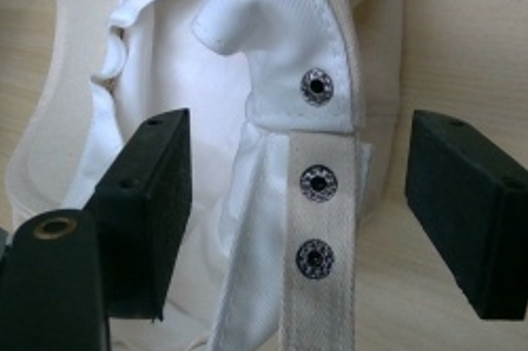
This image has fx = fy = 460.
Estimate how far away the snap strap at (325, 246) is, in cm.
9.5
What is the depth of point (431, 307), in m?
0.177
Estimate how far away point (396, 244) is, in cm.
18.6
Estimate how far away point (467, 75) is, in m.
0.177
